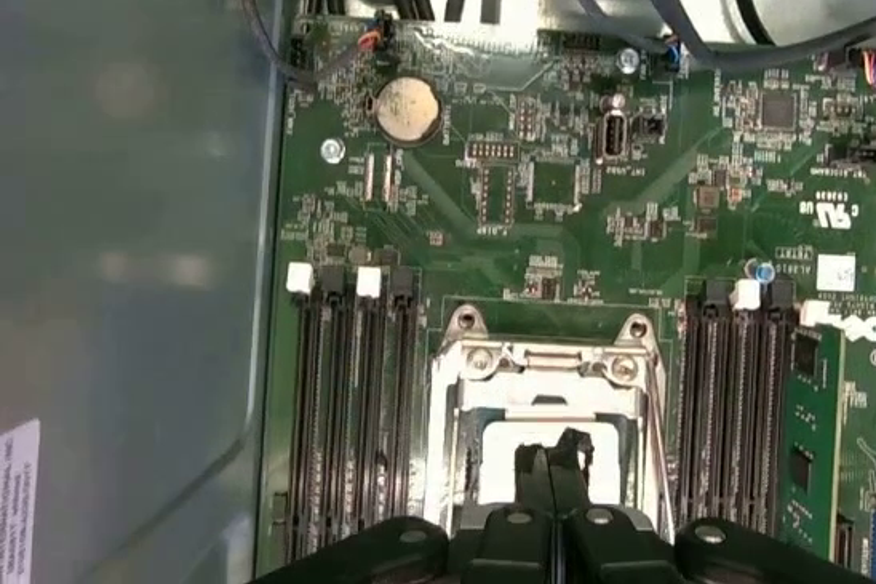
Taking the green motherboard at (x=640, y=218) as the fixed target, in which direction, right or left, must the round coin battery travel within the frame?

right

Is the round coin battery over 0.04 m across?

no

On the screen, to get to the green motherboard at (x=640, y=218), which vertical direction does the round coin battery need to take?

down

